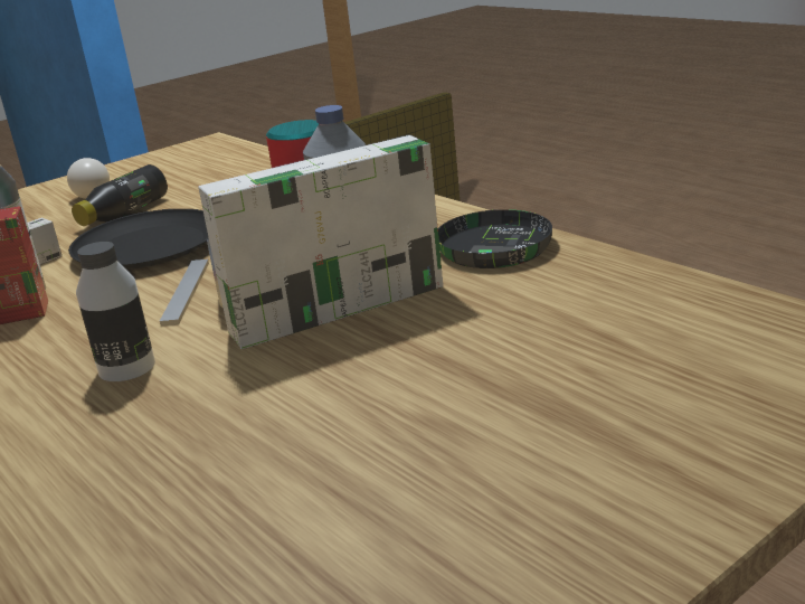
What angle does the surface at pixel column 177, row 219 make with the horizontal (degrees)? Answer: 27°
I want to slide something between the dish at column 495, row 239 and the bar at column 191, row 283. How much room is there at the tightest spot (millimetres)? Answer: 255 mm
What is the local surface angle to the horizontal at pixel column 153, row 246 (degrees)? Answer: 0°
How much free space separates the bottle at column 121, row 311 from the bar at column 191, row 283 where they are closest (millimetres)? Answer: 55 mm
